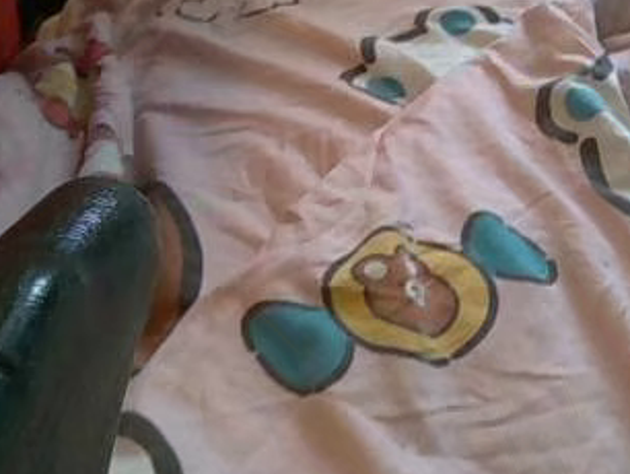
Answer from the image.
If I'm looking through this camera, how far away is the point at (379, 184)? About 42.6 cm
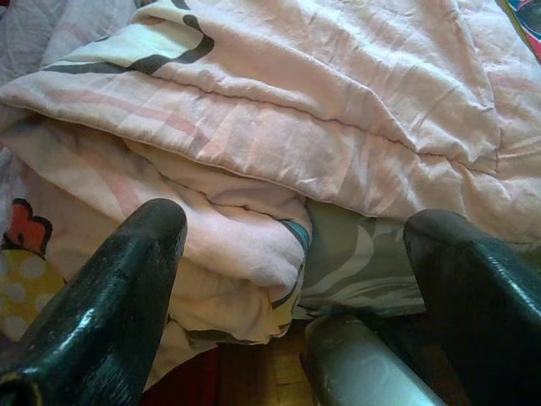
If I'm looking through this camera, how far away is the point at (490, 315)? About 6.4 cm
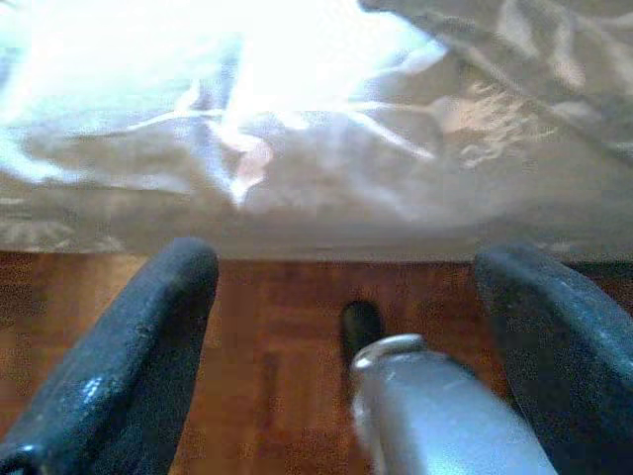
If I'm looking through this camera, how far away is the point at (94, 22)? About 25.4 cm
